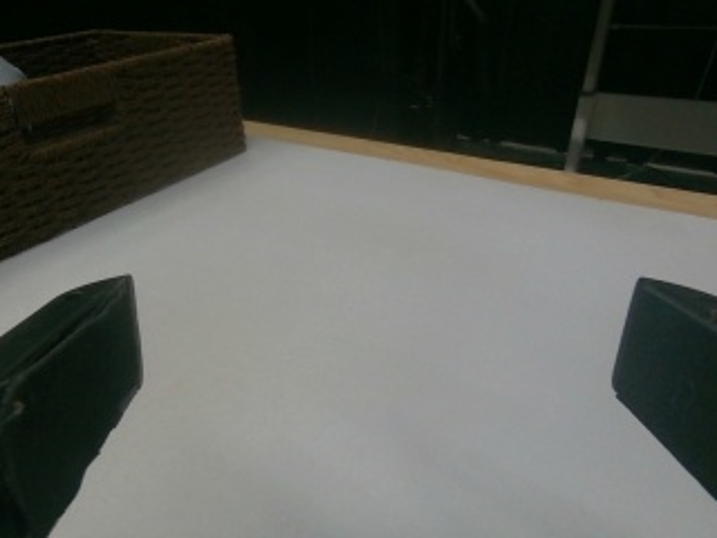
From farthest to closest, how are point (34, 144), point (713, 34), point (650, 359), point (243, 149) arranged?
point (713, 34) → point (243, 149) → point (34, 144) → point (650, 359)

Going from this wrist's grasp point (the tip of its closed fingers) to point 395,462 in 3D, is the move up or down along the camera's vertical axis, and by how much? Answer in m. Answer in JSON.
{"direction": "down", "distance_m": 0.077}

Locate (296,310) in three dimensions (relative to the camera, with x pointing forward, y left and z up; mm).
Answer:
(300, 39, -26)

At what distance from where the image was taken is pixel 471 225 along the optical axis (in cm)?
38.5

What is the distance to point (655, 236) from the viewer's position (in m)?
0.361

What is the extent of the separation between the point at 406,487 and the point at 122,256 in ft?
0.894

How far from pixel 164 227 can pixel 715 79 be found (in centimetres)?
186.1

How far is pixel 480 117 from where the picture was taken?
83.52 inches

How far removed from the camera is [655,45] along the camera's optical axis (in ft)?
5.372

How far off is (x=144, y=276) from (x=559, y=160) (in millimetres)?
2058

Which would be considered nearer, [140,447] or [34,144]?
[140,447]

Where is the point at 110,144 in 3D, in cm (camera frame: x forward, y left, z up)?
(40.5, 21.4, 10.7)

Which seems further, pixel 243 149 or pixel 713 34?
pixel 713 34

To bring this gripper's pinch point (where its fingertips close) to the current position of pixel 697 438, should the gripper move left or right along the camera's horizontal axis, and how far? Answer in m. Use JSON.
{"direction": "right", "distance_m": 0.049}

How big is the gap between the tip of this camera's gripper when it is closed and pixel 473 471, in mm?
131

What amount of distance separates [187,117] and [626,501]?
1.472 feet

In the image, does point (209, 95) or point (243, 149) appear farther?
point (243, 149)

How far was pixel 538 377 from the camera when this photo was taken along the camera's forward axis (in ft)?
0.820

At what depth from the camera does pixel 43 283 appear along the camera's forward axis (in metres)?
0.332

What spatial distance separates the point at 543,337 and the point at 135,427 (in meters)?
0.217

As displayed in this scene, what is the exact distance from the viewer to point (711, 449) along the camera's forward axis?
73mm

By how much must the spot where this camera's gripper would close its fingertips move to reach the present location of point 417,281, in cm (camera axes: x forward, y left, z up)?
(21.1, -3.7, -0.2)

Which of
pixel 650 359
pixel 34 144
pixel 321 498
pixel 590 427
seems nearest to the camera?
pixel 650 359

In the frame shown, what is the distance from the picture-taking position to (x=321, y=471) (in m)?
0.207

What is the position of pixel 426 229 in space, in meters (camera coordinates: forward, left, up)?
(0.381, -0.052, 0.030)

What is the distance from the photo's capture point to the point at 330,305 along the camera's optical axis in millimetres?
304

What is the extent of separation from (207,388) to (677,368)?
21.7 centimetres
